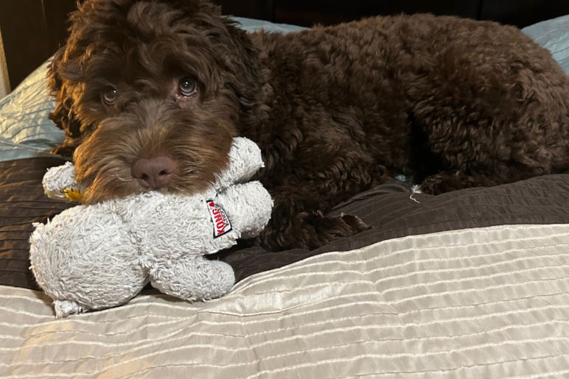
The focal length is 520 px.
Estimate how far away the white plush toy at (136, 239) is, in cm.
45.1
